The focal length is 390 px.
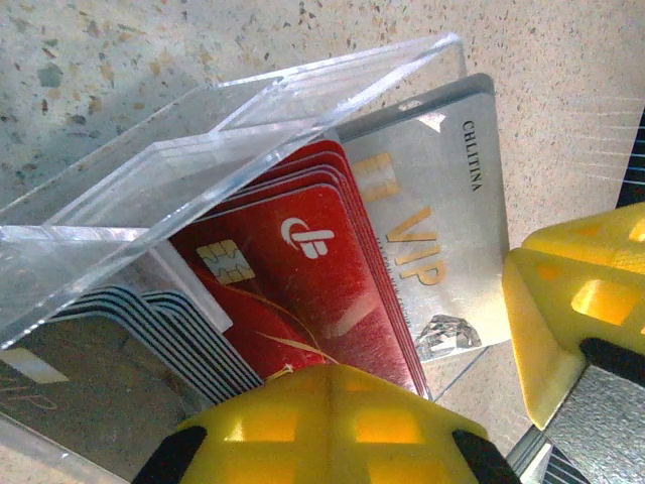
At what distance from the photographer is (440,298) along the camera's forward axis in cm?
11.3

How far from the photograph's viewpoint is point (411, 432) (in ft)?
0.22

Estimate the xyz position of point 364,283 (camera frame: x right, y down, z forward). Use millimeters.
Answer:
(9, 9, 82)

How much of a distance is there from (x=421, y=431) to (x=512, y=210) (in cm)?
25.8

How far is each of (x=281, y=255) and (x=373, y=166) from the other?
29 mm

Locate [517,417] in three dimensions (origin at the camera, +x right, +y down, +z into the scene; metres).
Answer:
(0.229, 0.207, 0.456)

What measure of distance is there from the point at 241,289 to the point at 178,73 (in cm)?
6.2

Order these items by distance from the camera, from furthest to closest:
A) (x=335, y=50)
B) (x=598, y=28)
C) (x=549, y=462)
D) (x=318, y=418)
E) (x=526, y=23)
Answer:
1. (x=549, y=462)
2. (x=598, y=28)
3. (x=526, y=23)
4. (x=335, y=50)
5. (x=318, y=418)

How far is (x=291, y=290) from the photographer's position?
3.28 inches

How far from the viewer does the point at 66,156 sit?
9.0cm

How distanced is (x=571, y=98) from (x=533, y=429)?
1.506 ft

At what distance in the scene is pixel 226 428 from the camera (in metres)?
0.06

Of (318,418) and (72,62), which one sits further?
(72,62)

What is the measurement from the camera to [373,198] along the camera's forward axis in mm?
91

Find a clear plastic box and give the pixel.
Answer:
(202, 151)

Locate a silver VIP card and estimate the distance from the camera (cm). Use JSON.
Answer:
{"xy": [443, 202], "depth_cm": 9.3}

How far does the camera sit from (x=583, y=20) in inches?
11.31

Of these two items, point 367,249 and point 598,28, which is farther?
point 598,28

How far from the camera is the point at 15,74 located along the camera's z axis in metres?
0.08
